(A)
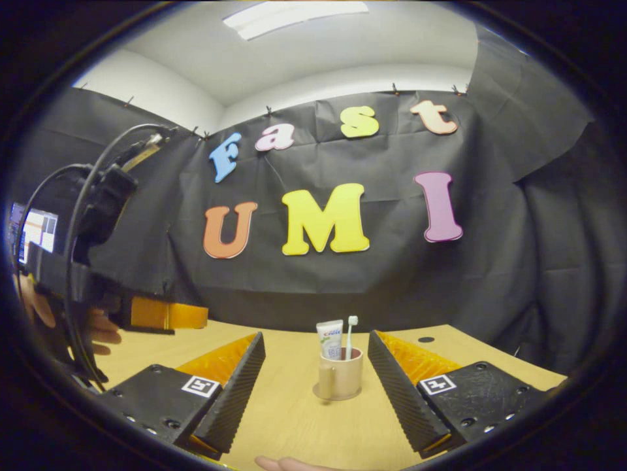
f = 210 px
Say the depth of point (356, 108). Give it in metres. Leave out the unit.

0.962

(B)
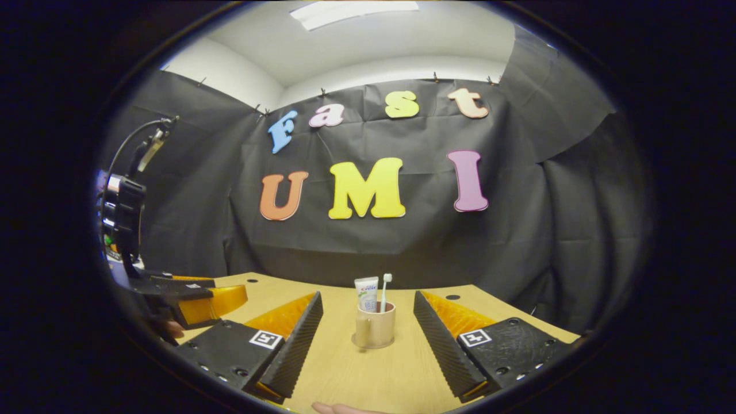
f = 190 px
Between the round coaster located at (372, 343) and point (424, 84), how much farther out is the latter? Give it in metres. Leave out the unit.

0.624

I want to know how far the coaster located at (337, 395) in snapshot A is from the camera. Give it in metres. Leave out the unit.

0.261

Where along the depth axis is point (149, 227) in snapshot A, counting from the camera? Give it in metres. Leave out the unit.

1.000

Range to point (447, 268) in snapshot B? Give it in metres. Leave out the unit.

0.671

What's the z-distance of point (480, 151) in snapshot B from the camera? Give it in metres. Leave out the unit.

0.692

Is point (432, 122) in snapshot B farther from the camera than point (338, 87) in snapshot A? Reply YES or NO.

NO.

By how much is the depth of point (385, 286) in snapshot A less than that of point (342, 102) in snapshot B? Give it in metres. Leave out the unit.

0.353

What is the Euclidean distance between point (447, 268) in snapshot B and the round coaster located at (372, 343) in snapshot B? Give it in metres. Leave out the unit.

0.505

